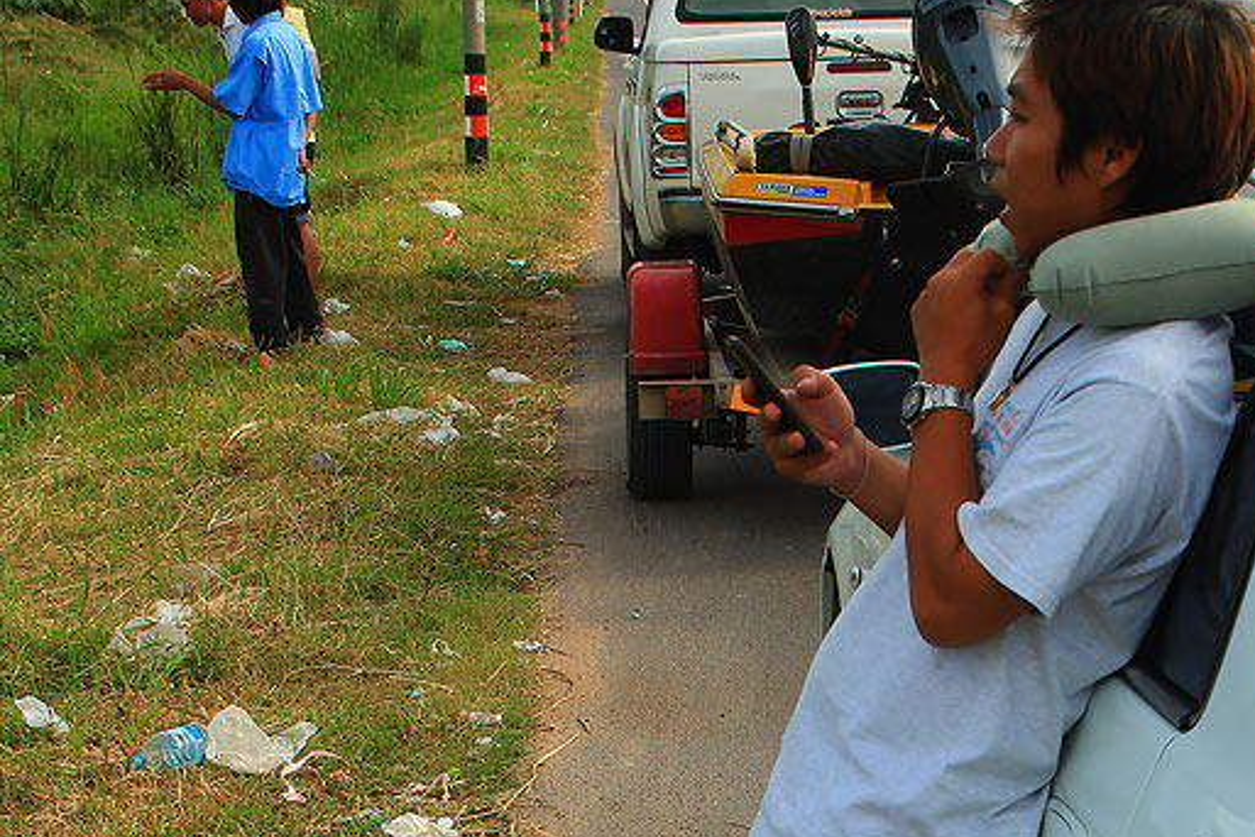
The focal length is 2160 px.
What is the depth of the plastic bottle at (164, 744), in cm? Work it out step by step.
Endpoints: (131, 760), (206, 741)
Real size ≈ 19.4 cm
Apparent size = sqrt((206 - 131)^2 + (760 - 741)^2) = 77 px
Distance from the camera = focal length * real size / apparent size = 2160 * 19.4 / 77 = 544.2 cm
